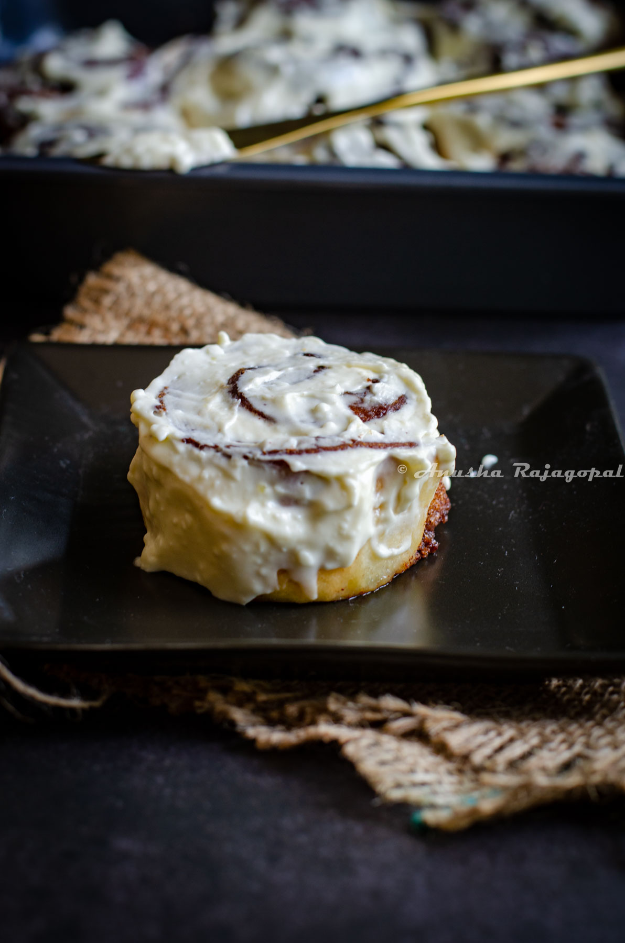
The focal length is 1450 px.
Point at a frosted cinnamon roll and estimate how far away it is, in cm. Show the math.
Pixel: (287, 470)
Endpoints: (134, 461), (449, 472)
Size in pixels = sqrt((449 - 134)**2 + (472 - 461)**2) = 315 px
Physical size ~ 7.5 cm
Distance = focal length * physical size / size in pixels = 1450 * 7.5 / 315 = 34.5 cm
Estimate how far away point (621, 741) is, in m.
0.32
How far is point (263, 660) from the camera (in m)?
0.32
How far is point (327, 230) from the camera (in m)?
0.46
